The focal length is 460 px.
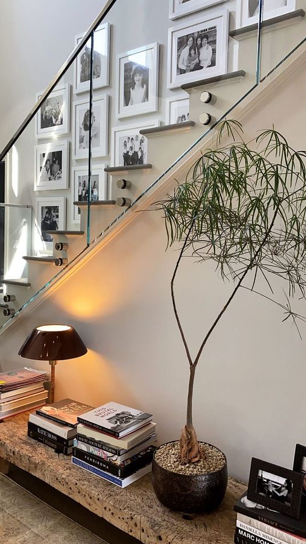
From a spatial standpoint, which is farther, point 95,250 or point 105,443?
point 95,250

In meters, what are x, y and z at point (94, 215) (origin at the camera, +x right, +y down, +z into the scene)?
(-0.29, -0.28, 2.28)

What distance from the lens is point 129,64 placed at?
218cm

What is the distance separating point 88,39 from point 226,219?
1.34 meters

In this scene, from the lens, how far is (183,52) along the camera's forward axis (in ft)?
7.05

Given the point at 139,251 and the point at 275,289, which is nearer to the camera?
the point at 275,289

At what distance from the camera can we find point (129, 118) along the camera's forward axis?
2.11 m

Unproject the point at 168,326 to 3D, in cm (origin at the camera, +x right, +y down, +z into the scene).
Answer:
(7, 26, 223)

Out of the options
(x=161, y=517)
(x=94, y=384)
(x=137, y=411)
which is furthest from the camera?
(x=94, y=384)

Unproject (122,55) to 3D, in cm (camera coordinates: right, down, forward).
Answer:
(-15, -105, 223)

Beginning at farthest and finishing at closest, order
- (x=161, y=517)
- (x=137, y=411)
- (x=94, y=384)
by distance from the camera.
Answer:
(x=94, y=384) > (x=137, y=411) > (x=161, y=517)

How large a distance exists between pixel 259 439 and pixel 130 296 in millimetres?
918

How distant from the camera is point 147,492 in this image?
6.02 feet

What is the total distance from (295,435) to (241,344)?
1.36ft

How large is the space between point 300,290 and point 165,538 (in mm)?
1031

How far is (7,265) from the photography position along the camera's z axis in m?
2.86

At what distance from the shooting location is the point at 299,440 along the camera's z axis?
184 cm

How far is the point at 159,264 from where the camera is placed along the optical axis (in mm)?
2240

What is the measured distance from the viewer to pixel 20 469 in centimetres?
246

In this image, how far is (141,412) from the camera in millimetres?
2122

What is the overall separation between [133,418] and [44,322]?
1053mm

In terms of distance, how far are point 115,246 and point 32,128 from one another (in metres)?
0.89
